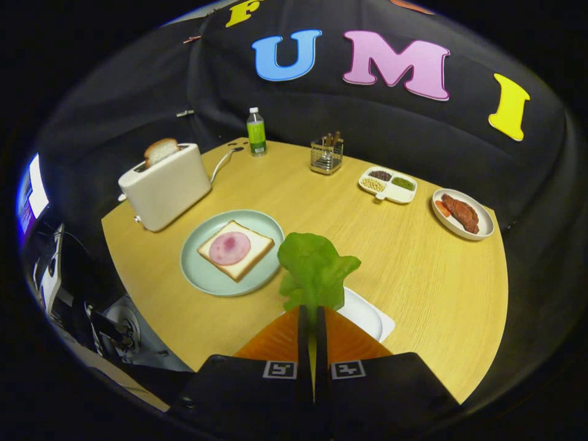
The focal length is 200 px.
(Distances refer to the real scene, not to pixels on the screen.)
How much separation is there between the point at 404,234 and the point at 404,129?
42.7cm

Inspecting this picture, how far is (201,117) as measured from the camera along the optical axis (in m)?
0.956

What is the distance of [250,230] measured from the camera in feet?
1.243

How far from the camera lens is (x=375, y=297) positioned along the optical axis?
0.284 m

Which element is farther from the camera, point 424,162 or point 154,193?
point 424,162

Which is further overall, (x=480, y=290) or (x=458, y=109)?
(x=458, y=109)

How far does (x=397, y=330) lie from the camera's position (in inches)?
9.04

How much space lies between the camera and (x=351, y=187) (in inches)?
21.05

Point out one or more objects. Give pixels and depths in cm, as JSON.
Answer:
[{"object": "pale green round plate", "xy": [199, 272], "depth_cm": 32.1}, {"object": "white tray", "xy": [367, 315], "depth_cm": 24.6}, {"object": "square bread slice", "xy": [254, 248], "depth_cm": 34.6}, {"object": "cream toaster", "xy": [168, 190], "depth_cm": 41.1}, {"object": "pink ham round", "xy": [229, 248], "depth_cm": 34.4}]

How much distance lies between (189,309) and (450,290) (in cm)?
46.6

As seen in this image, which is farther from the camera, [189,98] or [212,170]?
[189,98]

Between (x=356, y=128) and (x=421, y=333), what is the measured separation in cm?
71.1

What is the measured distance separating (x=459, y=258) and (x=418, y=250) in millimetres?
104

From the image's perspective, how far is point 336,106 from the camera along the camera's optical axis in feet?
1.975

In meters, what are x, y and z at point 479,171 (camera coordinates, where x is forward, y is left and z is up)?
(0.441, -0.618, 0.204)

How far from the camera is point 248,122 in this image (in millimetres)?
637

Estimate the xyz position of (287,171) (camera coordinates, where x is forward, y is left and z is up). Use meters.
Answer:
(0.626, 0.023, 0.178)

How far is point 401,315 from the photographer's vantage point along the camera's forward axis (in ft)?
0.816
